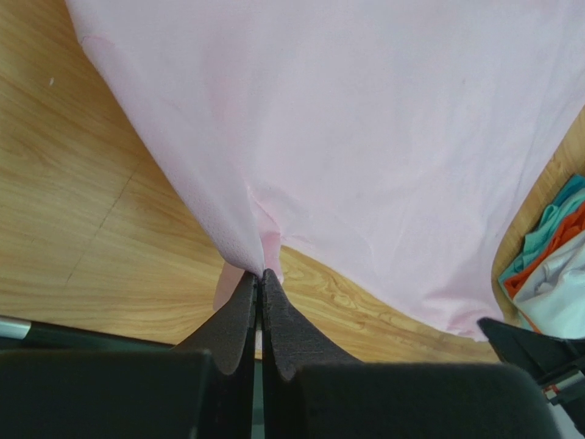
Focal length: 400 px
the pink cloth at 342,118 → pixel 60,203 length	196mm
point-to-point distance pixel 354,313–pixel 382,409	389mm
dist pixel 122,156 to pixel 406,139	240mm
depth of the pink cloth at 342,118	294mm
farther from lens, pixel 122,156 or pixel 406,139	pixel 406,139
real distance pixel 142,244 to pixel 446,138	294mm
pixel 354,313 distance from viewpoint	406mm
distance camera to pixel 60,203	193mm
